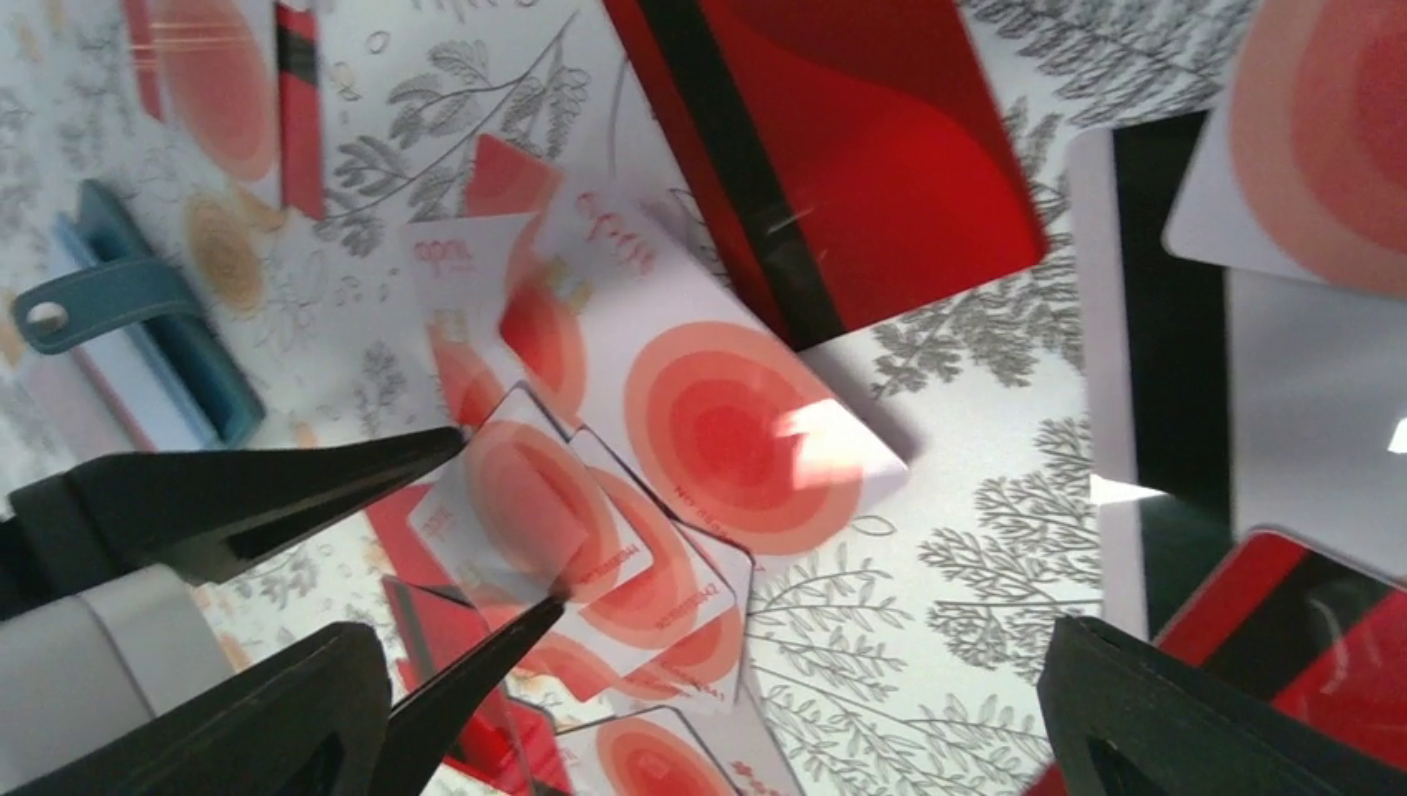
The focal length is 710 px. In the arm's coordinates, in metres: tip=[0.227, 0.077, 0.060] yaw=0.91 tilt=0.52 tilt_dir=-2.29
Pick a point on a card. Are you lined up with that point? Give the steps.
Card: at (1291, 199)
Spot straight below the gripper: (863, 481)
Gap right in the image ≈ 0.053 m
Gap up in the image ≈ 0.055 m
Image right, in the arm's axes = (cos(yaw), sin(yaw)) = (cos(0.91), sin(0.91)) = (0.614, 0.790)
Image up, in the arm's axes = (-sin(yaw), cos(yaw)) = (-0.790, 0.614)
Move = gap right × image right + gap up × image up = 0.053 × (0.614, 0.790) + 0.055 × (-0.790, 0.614) = (-0.011, 0.076) m
New position = tip + move = (0.227, 0.077) + (-0.011, 0.076) = (0.216, 0.153) m
Distance to move = √((-0.011)² + 0.076²) = 0.077 m
Lined up (within 0.02 m)? 0.077 ≥ 0.02, so no
